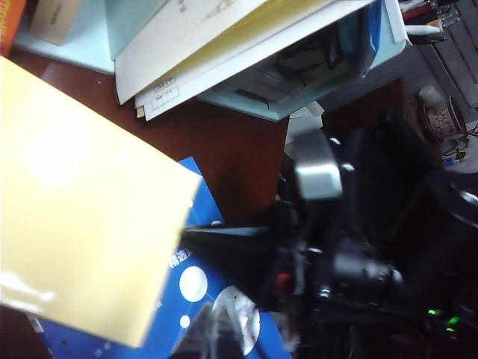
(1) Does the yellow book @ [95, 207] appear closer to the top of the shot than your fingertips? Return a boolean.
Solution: True
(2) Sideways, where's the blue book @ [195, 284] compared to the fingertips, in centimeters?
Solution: left 3.3
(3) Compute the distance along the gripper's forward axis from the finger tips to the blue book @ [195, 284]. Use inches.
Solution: 5.5
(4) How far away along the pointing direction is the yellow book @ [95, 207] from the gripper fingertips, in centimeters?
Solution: 12.7
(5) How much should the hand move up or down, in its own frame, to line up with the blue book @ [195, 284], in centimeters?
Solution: down 13.2
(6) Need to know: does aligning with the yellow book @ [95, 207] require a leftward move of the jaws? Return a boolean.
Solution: True
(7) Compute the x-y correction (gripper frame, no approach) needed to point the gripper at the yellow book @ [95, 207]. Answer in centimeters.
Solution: left 9.3 and down 4.8
